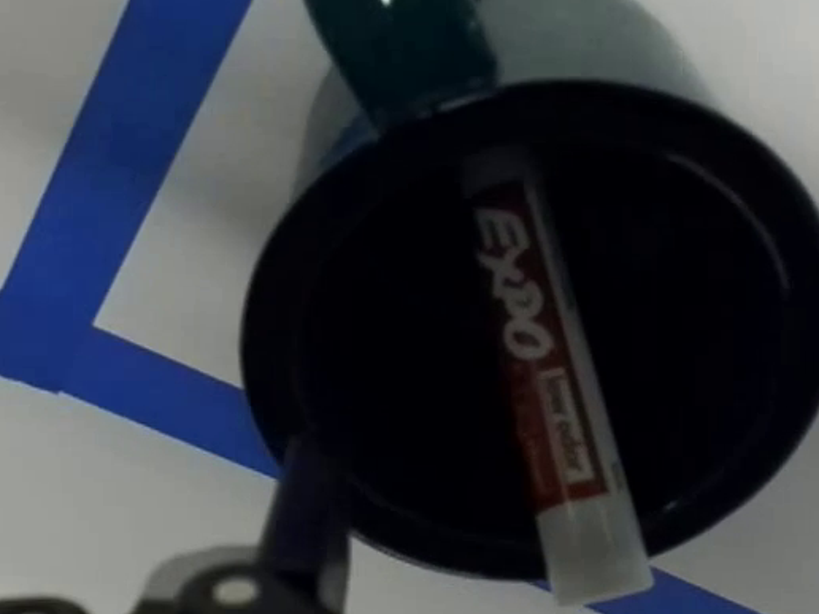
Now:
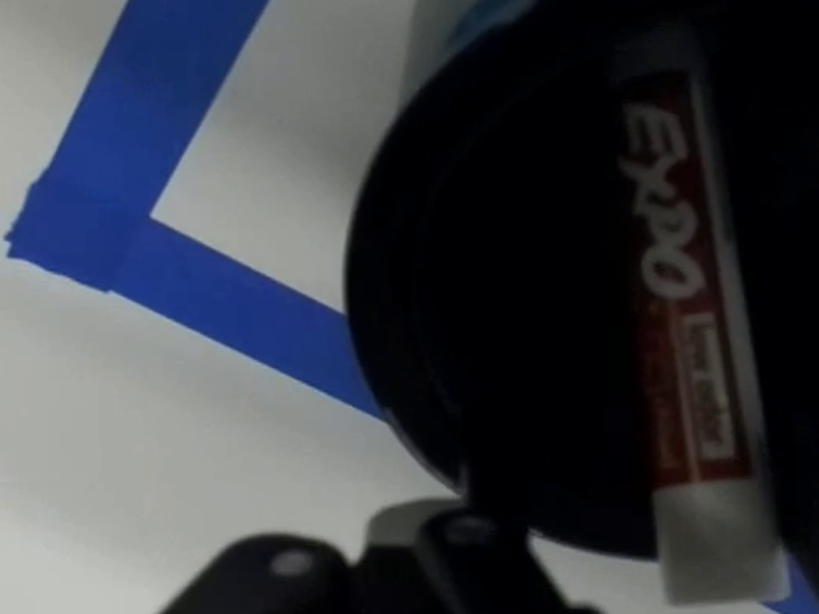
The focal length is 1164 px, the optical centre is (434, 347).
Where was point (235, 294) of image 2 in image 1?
[172, 385]
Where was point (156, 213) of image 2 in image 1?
[98, 321]
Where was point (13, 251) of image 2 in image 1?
out of view
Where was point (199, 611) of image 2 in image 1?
on the gripper
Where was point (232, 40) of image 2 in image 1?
[156, 168]
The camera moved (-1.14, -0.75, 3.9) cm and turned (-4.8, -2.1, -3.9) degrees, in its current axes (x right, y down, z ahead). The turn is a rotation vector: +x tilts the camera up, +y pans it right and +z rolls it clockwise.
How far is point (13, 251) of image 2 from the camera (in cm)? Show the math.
Match in image 1: out of view, so can't triangulate
Depth by eye ≈ 26.6 cm
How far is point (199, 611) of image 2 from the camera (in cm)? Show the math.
Match in image 1: it moves with the camera, so can't triangulate
Depth by eye ≈ 11.1 cm
